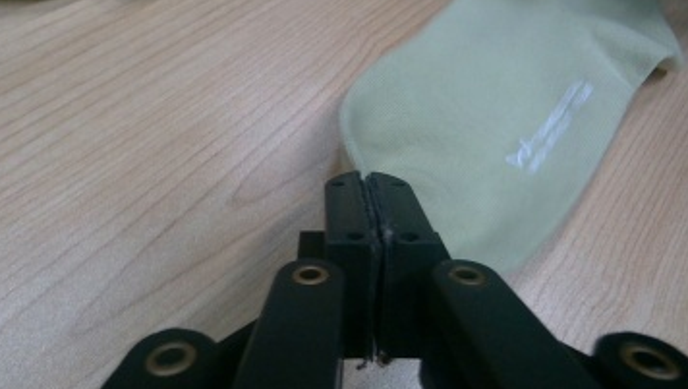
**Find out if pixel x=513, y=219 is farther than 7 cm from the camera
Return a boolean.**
true

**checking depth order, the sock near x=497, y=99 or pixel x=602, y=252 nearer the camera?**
pixel x=602, y=252

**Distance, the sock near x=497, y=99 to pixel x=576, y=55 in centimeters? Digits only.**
4.4

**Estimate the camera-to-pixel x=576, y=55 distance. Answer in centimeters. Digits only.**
16.8

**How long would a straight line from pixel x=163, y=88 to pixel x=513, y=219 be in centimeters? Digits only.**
11.7

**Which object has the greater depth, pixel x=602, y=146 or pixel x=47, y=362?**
pixel x=602, y=146

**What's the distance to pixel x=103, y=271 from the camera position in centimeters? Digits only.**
10.2

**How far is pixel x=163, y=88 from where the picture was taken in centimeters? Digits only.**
13.1

